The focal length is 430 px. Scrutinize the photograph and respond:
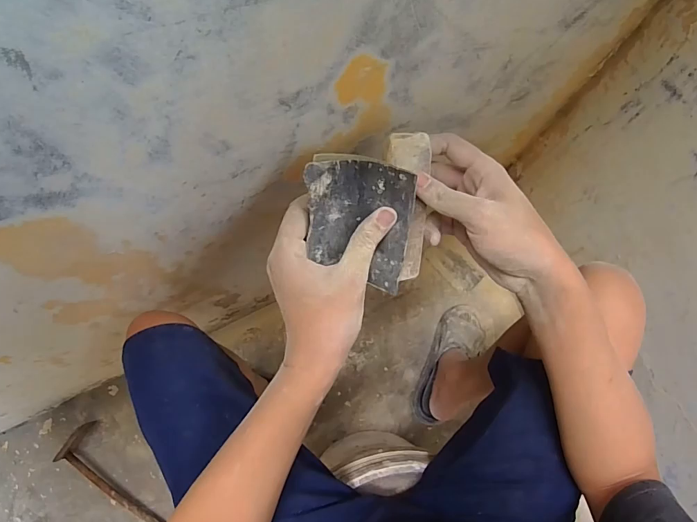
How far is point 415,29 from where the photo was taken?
0.782ft

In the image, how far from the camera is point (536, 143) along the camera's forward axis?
0.63 m

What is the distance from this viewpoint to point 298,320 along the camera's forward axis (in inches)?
12.16

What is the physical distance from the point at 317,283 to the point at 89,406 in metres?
0.87

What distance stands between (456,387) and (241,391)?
42.9 centimetres

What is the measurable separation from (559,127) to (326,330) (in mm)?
480

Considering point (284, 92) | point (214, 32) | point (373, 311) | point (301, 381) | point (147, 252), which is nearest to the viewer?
point (214, 32)

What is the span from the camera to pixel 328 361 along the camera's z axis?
1.012ft

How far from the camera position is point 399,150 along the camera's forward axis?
31.7 centimetres

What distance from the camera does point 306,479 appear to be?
0.43 metres

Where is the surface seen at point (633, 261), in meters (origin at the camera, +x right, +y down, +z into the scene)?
(0.414, -0.003, 0.518)

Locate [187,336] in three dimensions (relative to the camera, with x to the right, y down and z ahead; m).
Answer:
(-0.158, 0.073, 0.395)

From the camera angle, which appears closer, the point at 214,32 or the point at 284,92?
the point at 214,32

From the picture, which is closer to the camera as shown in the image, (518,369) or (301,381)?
(301,381)

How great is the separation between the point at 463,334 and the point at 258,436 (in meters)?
0.63

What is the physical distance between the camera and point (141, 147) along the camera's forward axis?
0.739 ft

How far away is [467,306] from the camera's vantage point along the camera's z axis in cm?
92.0

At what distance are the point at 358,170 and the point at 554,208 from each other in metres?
0.48

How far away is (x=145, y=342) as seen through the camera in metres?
0.38

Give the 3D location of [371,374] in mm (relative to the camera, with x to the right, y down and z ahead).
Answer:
(51, 247, 905)

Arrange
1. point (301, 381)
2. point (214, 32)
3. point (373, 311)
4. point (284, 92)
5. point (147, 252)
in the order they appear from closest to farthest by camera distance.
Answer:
1. point (214, 32)
2. point (284, 92)
3. point (301, 381)
4. point (147, 252)
5. point (373, 311)

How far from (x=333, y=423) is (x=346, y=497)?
44.2 centimetres
